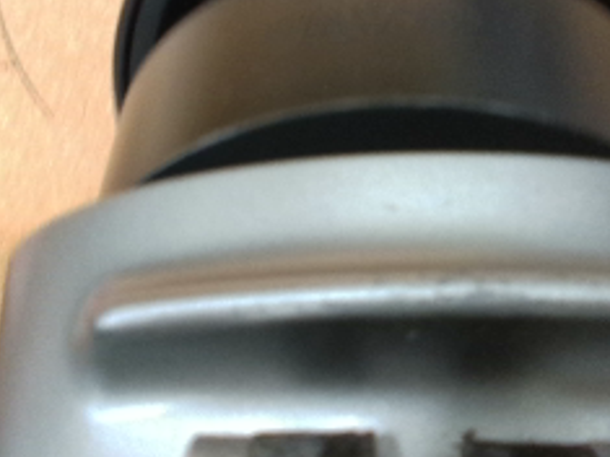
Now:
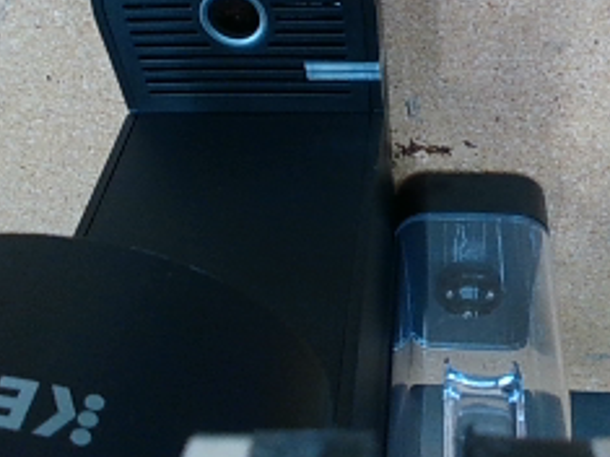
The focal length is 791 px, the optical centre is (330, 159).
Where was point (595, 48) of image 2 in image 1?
out of view
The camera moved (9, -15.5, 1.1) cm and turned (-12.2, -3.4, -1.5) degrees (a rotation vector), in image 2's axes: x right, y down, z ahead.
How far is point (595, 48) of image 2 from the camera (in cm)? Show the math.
In image 1: out of view, so can't triangulate
Depth ≈ 35.3 cm
